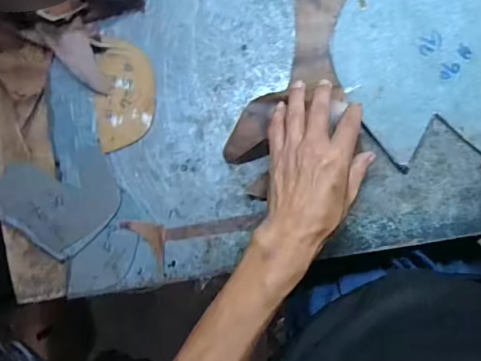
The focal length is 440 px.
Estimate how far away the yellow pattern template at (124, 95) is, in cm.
51.4
